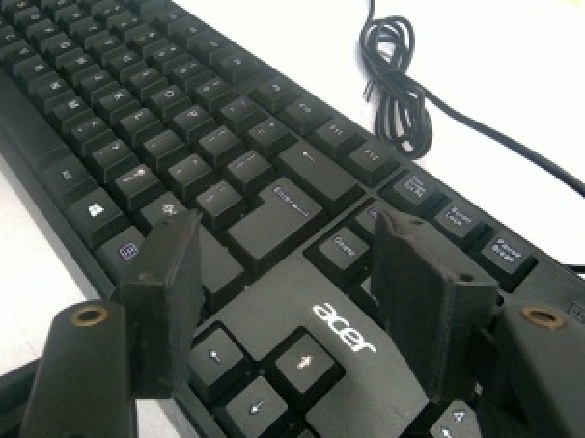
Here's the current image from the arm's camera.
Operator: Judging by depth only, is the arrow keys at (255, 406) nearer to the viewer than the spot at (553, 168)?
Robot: Yes.
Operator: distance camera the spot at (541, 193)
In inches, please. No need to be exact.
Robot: Around 8 inches.
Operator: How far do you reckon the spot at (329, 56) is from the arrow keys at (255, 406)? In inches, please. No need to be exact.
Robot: About 8 inches, straight-line.
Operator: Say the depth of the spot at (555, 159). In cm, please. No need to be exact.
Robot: Close to 22 centimetres.
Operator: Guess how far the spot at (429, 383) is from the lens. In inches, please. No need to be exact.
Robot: About 3 inches from the camera.
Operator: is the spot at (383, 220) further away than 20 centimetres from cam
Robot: No.
